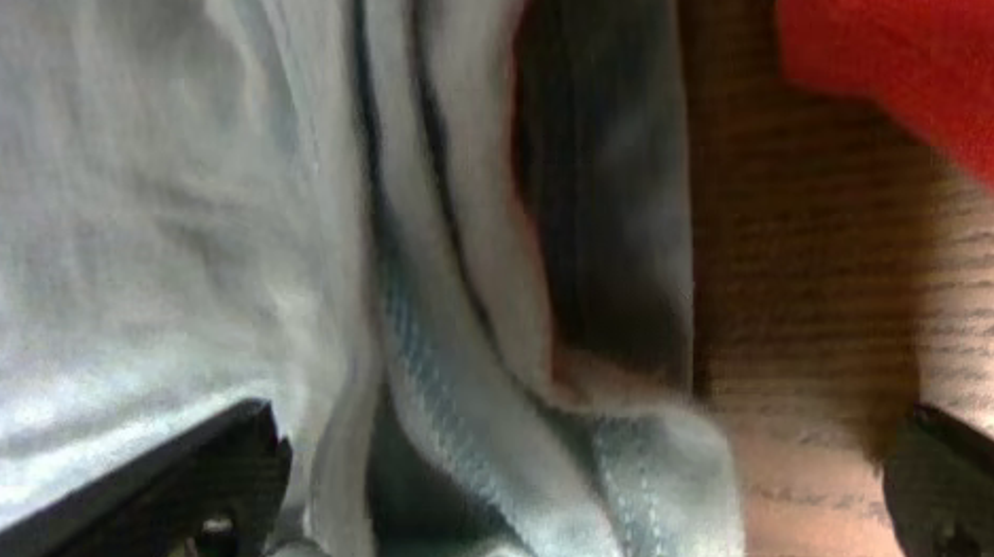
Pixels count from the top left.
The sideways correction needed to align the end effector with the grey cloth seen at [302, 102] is 0.039 m left.
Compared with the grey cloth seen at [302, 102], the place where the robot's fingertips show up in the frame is lower.
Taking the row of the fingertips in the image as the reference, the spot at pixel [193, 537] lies below it.
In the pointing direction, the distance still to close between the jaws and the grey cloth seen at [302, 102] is 0.019 m.
